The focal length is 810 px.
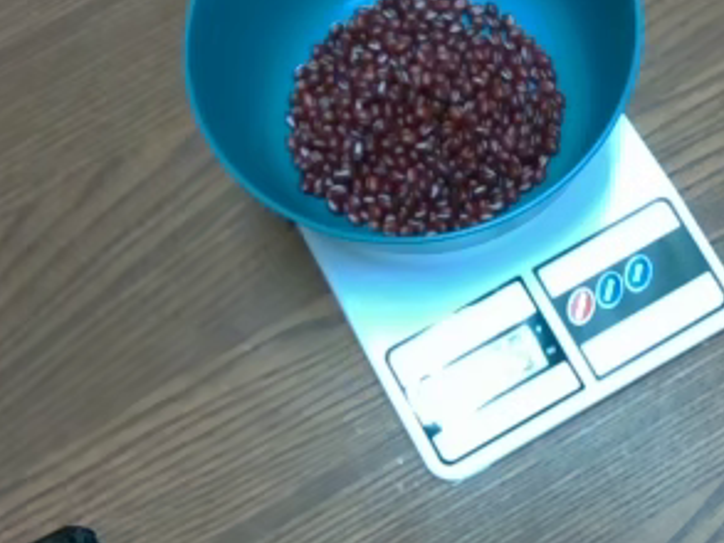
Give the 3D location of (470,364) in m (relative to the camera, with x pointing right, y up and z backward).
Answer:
(0.047, -0.039, -0.336)

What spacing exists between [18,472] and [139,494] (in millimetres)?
58

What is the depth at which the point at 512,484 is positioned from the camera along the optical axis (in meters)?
0.334

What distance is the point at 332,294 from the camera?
0.377 metres

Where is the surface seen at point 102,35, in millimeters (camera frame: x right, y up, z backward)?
(-131, 122, -447)

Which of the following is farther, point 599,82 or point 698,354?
point 698,354

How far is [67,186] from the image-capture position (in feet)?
1.392

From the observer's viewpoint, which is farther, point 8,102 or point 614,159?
point 8,102

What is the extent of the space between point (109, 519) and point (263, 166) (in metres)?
0.170

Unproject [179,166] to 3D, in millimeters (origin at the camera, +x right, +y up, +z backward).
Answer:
(-86, 51, -414)

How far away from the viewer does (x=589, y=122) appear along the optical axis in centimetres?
30.9

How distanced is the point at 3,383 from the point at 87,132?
5.05 inches

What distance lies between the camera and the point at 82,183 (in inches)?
16.66

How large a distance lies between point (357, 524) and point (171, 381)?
108 millimetres

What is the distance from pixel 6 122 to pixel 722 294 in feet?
1.185

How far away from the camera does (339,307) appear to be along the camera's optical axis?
374 mm

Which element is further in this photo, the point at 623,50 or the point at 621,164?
the point at 621,164

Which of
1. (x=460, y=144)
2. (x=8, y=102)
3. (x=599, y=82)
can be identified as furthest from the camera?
(x=8, y=102)

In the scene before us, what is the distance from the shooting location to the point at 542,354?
331 mm

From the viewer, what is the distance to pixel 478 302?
0.341m

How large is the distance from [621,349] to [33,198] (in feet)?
0.961

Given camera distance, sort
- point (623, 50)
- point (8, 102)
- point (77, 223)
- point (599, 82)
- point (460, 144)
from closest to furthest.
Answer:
point (623, 50) → point (599, 82) → point (460, 144) → point (77, 223) → point (8, 102)

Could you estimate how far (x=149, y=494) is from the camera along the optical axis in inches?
14.51
